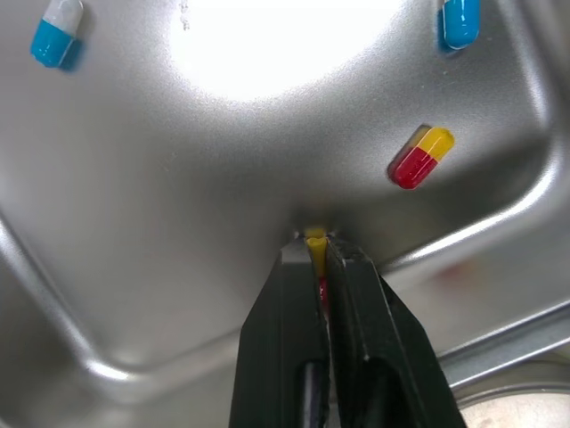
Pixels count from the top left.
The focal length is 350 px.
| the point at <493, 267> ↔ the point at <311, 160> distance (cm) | 6 |
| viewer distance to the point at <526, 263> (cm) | 10 |
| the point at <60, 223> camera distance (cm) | 11 |
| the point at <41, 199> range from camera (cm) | 11 |
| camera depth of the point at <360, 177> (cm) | 10 |
